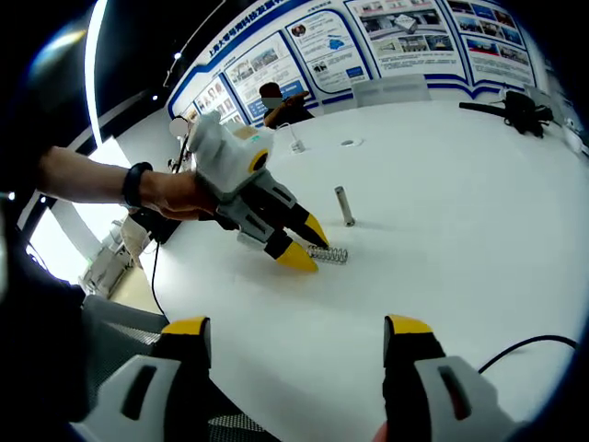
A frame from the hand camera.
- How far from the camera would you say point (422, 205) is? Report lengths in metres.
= 0.230
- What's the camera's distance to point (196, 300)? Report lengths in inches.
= 10.9
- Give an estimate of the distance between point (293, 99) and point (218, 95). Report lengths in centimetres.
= 184.2
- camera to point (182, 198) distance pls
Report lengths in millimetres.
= 191
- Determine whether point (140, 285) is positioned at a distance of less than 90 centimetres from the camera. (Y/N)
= N.
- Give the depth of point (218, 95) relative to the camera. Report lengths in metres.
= 2.516
